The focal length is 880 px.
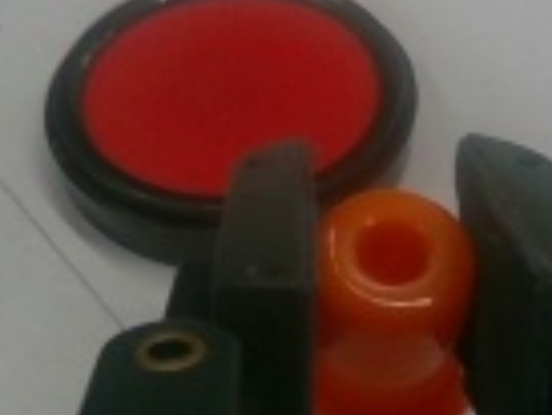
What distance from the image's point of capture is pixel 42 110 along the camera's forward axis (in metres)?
0.181

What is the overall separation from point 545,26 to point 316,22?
5.4 cm

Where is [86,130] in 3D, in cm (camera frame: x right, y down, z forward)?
(-3.4, -1.4, 15.8)

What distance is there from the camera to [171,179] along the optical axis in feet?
0.493

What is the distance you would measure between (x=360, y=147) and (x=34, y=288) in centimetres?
6.1

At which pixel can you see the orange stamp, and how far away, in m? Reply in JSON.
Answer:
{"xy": [384, 332], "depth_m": 0.088}

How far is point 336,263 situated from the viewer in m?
0.090

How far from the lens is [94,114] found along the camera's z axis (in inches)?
6.34

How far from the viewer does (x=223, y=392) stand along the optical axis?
65mm

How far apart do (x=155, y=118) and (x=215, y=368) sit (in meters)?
0.098

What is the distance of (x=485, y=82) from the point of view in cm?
18.0

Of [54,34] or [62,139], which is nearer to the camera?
[62,139]

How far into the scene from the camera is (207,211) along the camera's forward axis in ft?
0.475

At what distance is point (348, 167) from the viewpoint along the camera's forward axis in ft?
0.491

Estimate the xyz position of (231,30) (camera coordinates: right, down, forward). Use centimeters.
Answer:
(-0.9, -3.6, 17.5)

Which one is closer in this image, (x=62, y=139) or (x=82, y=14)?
(x=62, y=139)

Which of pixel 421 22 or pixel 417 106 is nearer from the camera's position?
pixel 417 106

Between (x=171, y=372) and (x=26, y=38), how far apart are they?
0.147 m
